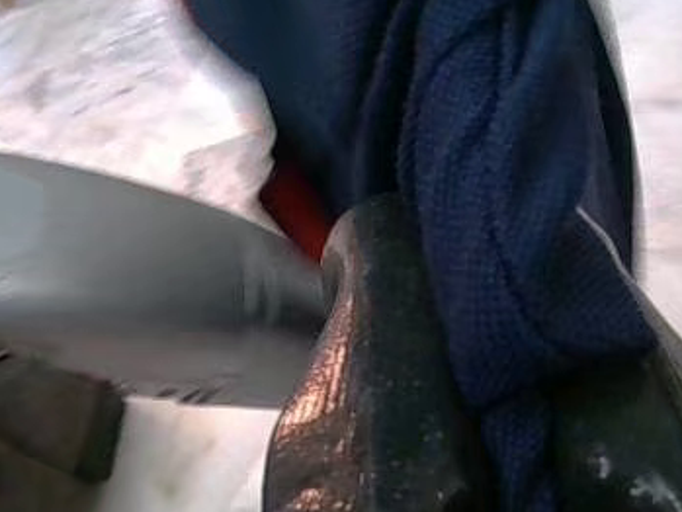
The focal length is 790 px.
The spot at (464, 194) or the spot at (176, 235), which one's closer?
spot at (464, 194)

The spot at (143, 221) or the spot at (149, 511), which one's closer?
spot at (143, 221)

The spot at (499, 36) or the spot at (102, 256), which one's closer?
spot at (499, 36)

If you measured straight from the spot at (149, 511) to the spot at (464, 194) with a ruler, what would you get, in cm?
99.0

